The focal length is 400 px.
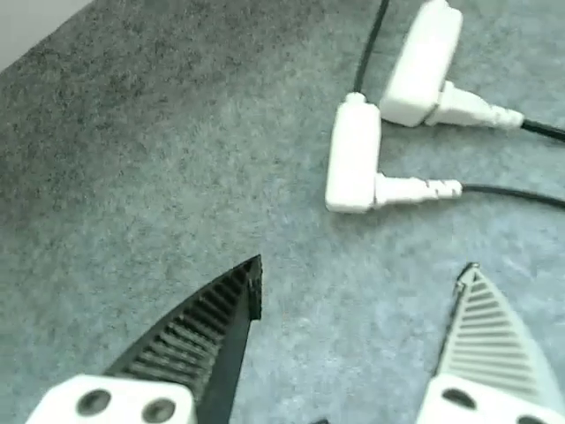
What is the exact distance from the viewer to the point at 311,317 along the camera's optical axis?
0.672 ft

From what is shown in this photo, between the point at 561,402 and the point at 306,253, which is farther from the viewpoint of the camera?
the point at 306,253

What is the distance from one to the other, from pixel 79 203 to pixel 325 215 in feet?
0.480

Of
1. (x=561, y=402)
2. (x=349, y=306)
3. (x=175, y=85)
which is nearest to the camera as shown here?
(x=561, y=402)

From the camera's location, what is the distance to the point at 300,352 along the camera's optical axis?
0.205m

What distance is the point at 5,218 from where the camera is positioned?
0.813 feet

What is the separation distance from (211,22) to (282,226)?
12.2 centimetres

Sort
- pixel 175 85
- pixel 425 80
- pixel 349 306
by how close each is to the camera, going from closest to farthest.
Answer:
1. pixel 425 80
2. pixel 349 306
3. pixel 175 85

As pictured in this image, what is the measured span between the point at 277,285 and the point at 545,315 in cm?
12.6

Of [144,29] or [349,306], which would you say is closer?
[349,306]

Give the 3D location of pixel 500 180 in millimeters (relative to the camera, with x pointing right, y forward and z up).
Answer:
(103, 189, 15)

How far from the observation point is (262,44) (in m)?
0.218

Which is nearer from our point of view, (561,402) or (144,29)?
(561,402)

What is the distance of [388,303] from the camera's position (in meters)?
0.197

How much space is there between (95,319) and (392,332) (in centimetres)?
16.5

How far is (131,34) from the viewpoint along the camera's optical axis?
23.6cm

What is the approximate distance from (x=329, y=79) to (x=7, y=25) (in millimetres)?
195

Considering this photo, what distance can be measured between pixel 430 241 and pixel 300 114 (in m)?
0.092

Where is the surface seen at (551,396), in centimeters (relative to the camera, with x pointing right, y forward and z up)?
(5.1, 7.6, -3.5)

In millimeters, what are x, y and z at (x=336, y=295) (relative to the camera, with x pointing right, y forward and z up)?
(28, 202, -42)

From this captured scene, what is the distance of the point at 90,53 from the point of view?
0.242 meters

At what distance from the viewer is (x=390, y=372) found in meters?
0.195

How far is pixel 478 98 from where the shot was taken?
17.6cm
